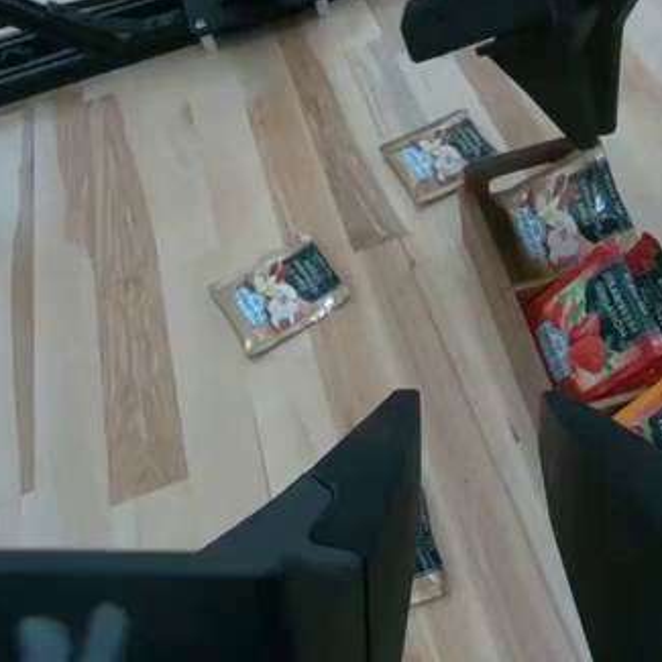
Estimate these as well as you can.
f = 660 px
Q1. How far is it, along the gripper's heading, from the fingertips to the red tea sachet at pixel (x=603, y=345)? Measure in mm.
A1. ~204mm

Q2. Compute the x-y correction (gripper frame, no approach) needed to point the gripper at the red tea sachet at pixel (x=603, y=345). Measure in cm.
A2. right: 8.1cm, down: 8.0cm

